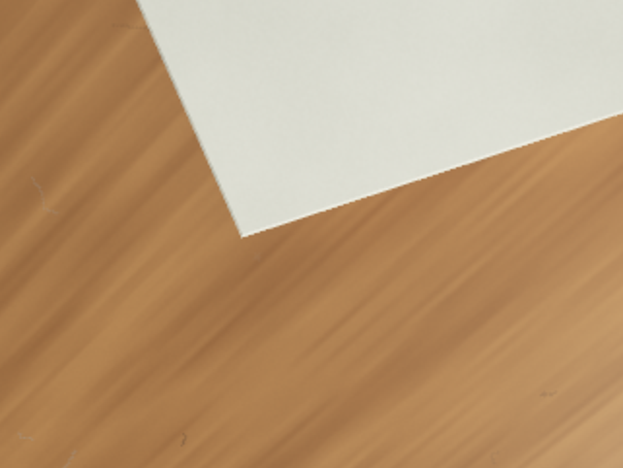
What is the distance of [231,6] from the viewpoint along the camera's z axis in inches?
8.93

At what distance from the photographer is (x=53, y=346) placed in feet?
0.96

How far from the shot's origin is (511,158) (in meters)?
0.26

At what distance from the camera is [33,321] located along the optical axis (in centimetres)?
29.2

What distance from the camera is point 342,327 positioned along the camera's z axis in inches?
11.01

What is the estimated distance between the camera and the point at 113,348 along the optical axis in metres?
0.29
